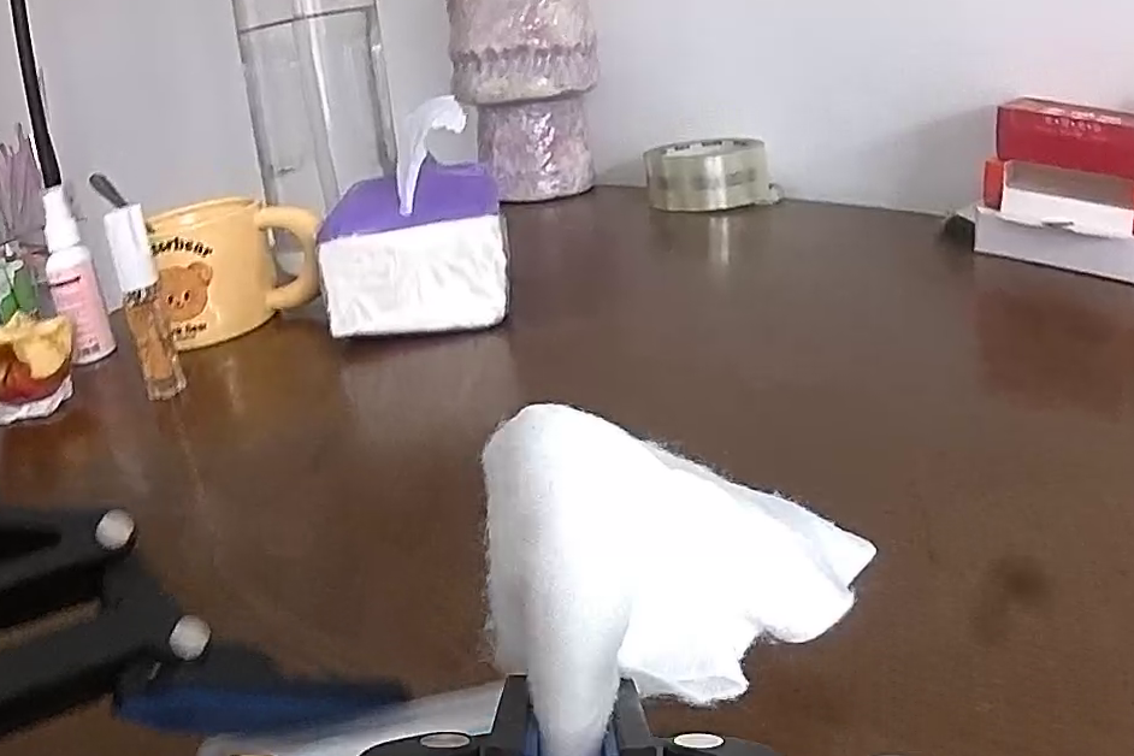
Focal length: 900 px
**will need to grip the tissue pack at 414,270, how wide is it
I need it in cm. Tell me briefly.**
Roughly 10.3 centimetres.

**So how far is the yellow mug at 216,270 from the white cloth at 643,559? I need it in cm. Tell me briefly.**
About 47.1 centimetres.

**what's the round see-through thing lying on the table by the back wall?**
A roll of clear tape

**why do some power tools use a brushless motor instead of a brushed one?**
Brushless motors have no brushes to wear out and usually run more efficiently.

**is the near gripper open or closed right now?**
Closed on something white

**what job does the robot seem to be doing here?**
It seems to be handling a white tissue or cloth over the table, maybe to wipe it.

